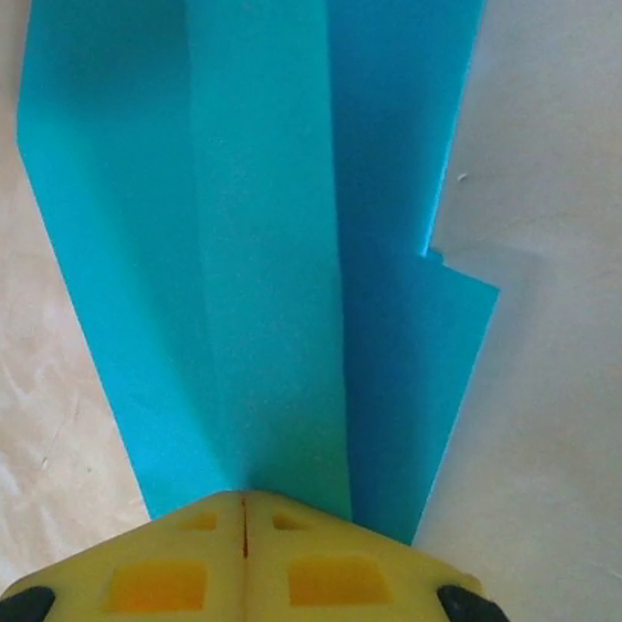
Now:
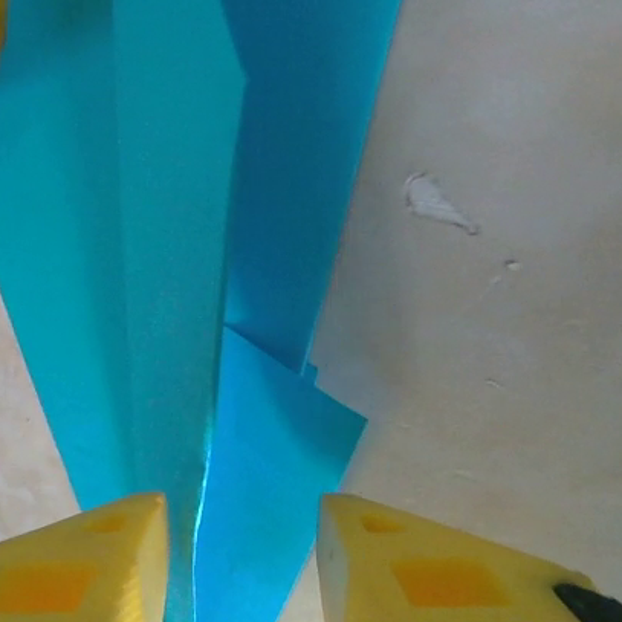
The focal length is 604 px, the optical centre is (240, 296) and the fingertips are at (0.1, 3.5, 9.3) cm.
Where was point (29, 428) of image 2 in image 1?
[90, 479]
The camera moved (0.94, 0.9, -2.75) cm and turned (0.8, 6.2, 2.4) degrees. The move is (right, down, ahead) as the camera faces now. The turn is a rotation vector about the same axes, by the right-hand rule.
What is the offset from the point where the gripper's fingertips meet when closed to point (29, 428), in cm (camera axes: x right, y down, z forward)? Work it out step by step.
Match in image 1: (90, 479)
Lens distortion: small
With the camera's turn undone = (90, 479) rotated by (-0.8, -6.2, -2.4) degrees = (26, 502)
Shift in y = 502 - 428 = 74 px
Pixels from centre = 502 - 296 = 206 px
Depth = (focal length × move down - pixels from centre × move ahead) / shift = (604 × 0.9 - 206 × (-2.75)) / 74 = (543.6 - (-566.5)) / 74 = 1110.1 / 74 = 15.0 cm
Right of the camera = (x - centre x) × depth / focal length = (29 - 240) × 15.0 / 604 = -5.2 cm
Down from the camera = (y - centre y) × depth / focal length = (428 - 296) × 15.0 / 604 = 3.3 cm
Offset = (right, down, depth) - fingertips = (-5.2, 3.3, 15.0) - (0.1, 3.5, 9.3) = (-5.3, -0.2, 5.7) cm
Would the fingertips close on that exact spot? no
